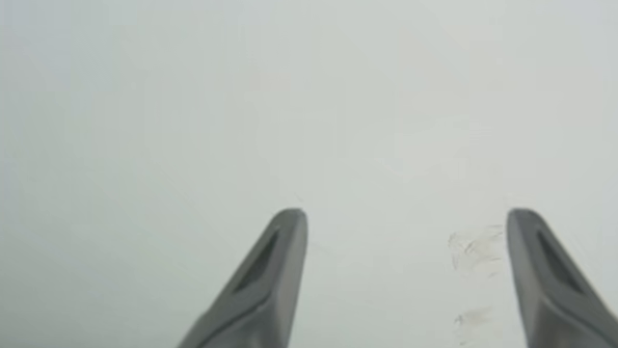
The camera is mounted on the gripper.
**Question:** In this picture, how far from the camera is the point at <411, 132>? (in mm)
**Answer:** ~513 mm

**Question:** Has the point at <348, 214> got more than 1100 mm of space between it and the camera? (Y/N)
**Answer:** N

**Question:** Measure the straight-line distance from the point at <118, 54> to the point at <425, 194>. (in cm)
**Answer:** ~32.3 cm

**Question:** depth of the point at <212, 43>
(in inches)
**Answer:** ~19.4 in

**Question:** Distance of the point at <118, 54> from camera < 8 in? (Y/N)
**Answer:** N

